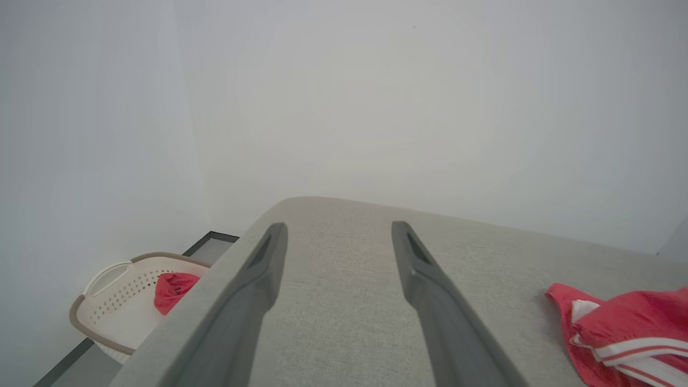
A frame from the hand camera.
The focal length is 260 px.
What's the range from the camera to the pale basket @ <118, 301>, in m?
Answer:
Close to 0.559 m.
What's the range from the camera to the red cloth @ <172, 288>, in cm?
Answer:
Estimated at 59.0 cm.
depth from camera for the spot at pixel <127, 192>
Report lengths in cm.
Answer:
I'd say 55.9 cm.
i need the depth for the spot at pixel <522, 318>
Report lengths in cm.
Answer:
It's roughly 29.1 cm from the lens.
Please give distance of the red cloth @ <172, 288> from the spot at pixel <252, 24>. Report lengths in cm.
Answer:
Somewhere around 61.0 cm.
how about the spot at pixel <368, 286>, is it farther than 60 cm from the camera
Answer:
No
